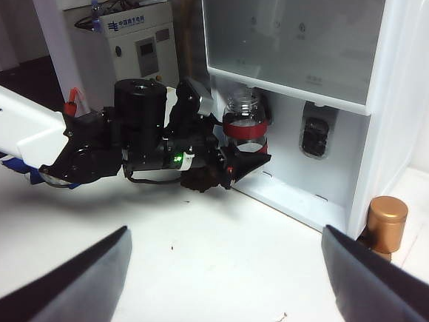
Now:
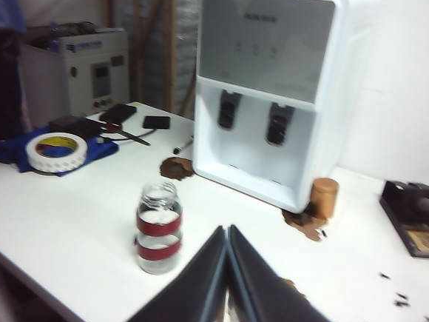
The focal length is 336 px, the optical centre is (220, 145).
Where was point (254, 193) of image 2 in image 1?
[291, 212]
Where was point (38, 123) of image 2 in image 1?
[93, 105]
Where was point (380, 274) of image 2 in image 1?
out of view
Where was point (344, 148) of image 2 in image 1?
[419, 142]
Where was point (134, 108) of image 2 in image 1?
[165, 97]
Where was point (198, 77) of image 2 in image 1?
[209, 68]
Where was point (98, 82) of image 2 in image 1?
[145, 60]
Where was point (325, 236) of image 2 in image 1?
hidden
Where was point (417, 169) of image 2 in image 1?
out of view
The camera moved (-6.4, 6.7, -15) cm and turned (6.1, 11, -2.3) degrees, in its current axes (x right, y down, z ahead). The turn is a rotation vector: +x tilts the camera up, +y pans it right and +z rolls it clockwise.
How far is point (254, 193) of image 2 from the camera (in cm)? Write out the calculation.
Same point in image 1: (291, 212)
Lens distortion: small
With the camera's turn undone = (291, 212) rotated by (-6.1, -11, 2.3) degrees = (223, 250)
Shift in y = 250 - 193 = 57 px
Pixels from centre = 250 - 145 = 105 px
Depth = (focal length × move down - pixels from centre × move ahead) / shift = (336 × 6.7 - 105 × (-15)) / 57 = (2251.2 - (-1575)) / 57 = 3826.2 / 57 = 67.1 cm
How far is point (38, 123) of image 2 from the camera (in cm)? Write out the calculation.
Same point in image 1: (93, 105)
Lens distortion: small
With the camera's turn undone = (93, 105) rotated by (-6.1, -11, 2.3) degrees = (15, 132)
Shift in x = 15 - 38 = -23 px
Pixels from centre = 15 - 220 = -205 px
Depth = (focal length × move right - pixels from centre × move ahead) / shift = (336 × (-6.4) - (-205) × (-15)) / (-23) = (-2150.4 - 3075) / (-23) = -5225.4 / (-23) = 227.2 cm
